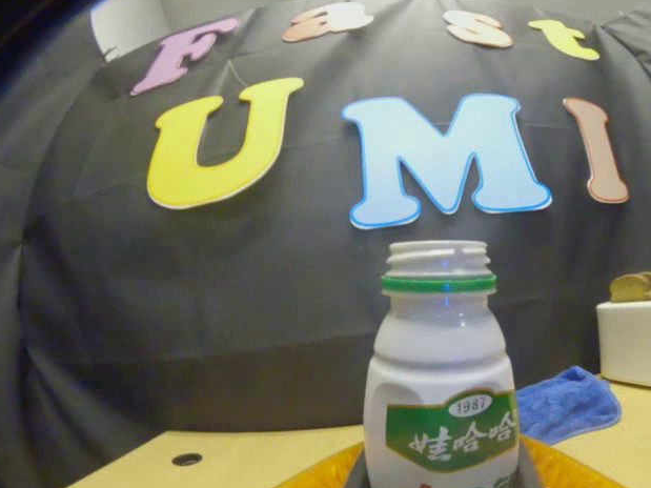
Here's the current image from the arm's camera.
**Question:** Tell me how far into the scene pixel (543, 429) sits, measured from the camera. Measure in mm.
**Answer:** 313 mm, roughly.

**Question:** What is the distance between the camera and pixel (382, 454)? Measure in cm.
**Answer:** I'd estimate 8.7 cm.

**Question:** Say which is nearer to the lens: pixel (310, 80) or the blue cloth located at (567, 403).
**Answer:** The blue cloth located at (567, 403), it seems.

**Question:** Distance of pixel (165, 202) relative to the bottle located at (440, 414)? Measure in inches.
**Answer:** My estimate is 26.6 in.

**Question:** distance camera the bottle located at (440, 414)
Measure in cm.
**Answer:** Close to 7.7 cm.

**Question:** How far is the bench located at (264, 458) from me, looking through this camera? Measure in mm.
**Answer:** 444 mm or so.

